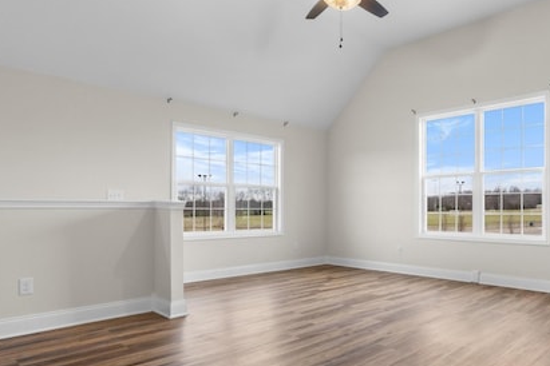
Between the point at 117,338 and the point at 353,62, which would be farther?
the point at 353,62

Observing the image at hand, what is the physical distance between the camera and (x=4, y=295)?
3.51 meters

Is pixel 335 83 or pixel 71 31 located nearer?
pixel 71 31

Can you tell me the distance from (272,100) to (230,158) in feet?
3.54

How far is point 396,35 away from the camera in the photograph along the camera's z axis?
18.8 feet

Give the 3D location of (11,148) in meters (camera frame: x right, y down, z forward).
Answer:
(-2.63, -0.34, 4.54)

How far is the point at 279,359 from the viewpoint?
2.69 meters

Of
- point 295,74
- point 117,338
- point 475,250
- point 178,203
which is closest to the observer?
point 117,338

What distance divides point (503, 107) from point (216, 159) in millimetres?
4054

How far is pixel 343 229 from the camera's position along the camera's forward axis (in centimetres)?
691

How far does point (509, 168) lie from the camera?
15.8 feet

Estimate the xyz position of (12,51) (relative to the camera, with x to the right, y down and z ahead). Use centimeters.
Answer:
(-254, -130, 443)

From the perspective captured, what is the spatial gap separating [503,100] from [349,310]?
3.34m

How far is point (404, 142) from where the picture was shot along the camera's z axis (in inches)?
237

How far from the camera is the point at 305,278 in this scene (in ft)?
18.7

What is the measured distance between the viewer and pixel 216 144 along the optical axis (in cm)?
612

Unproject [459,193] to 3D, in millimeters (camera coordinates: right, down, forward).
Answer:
(2605, 142, 5355)

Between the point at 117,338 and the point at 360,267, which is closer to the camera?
the point at 117,338

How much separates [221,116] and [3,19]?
2621 millimetres

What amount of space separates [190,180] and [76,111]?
5.24ft

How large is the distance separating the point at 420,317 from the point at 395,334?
595 millimetres

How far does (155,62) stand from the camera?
503 centimetres

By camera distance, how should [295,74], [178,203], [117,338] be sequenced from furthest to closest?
[295,74] → [178,203] → [117,338]
